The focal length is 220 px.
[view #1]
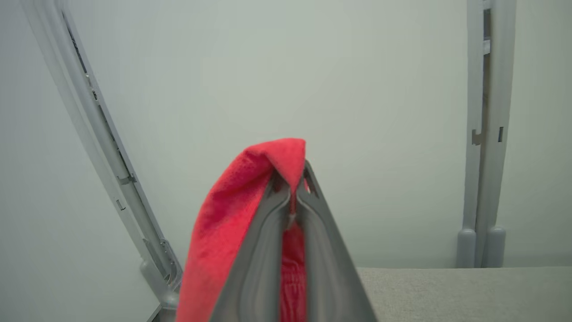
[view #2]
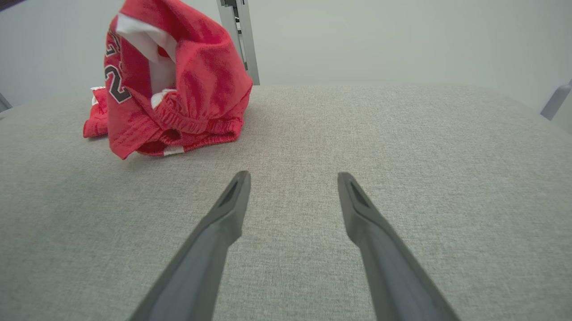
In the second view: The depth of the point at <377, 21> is 22.1 inches.
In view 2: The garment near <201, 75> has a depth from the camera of 7.5 inches.
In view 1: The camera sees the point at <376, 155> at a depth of 20.7 inches.
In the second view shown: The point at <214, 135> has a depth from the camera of 9.5 inches.
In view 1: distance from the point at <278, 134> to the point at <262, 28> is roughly 9.7 inches
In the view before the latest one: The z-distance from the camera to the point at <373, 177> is 21.5 inches.
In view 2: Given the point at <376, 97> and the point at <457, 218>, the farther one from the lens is the point at <376, 97>.
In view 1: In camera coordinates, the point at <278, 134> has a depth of 22.2 inches.
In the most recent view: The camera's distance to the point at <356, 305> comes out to 5.1 inches.
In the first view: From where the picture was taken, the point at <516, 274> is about 11.7 inches away.
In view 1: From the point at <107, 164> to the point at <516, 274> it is 37.7 inches.
